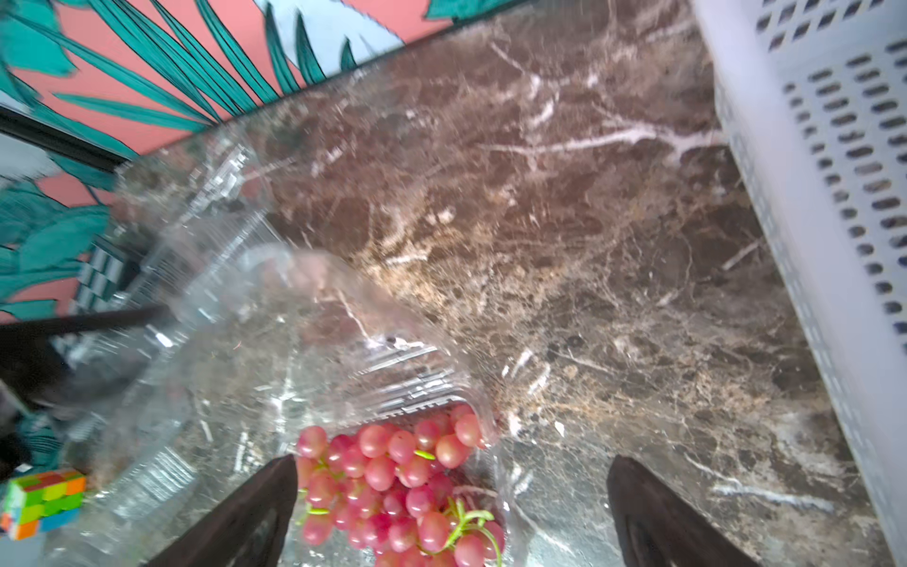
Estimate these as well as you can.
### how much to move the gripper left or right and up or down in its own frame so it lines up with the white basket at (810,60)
199 mm to the right and 117 mm up

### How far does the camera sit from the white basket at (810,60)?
~176 mm

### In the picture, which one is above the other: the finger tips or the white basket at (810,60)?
the white basket at (810,60)

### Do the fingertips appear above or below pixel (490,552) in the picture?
above

